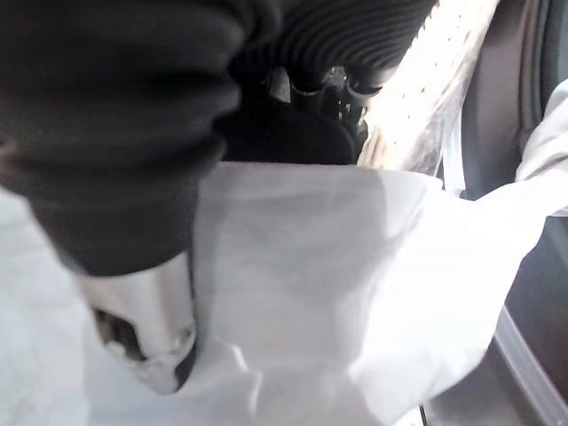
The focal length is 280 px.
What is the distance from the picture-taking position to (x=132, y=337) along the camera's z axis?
0.08 m

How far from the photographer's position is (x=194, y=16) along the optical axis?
0.05m

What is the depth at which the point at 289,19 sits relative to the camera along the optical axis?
67mm

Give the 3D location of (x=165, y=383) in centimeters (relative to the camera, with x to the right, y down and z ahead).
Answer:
(-3.5, 5.2, 9.3)

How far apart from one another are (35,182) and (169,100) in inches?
1.22

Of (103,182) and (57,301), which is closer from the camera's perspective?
(103,182)

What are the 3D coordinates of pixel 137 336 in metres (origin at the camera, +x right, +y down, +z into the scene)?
(-0.040, 0.033, 0.084)

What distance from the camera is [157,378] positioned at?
0.09 m

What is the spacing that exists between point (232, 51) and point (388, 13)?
4.2 centimetres

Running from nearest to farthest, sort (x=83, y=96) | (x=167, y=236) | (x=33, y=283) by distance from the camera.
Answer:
(x=83, y=96)
(x=167, y=236)
(x=33, y=283)

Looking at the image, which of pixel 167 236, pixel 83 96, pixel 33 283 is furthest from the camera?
pixel 33 283

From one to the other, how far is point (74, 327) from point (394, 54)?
15.0 cm

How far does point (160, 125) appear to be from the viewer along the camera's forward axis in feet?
0.17

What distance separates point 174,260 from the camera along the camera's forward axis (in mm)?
79

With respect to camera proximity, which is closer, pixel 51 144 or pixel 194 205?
pixel 51 144

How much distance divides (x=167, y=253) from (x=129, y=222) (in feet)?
0.05

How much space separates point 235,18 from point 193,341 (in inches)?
3.52

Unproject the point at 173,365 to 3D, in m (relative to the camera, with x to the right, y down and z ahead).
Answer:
(-0.031, 0.044, 0.090)

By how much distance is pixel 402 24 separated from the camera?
0.07 metres

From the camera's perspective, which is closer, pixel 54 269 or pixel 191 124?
pixel 191 124

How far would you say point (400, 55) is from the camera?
8.7cm

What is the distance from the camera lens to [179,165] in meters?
0.06
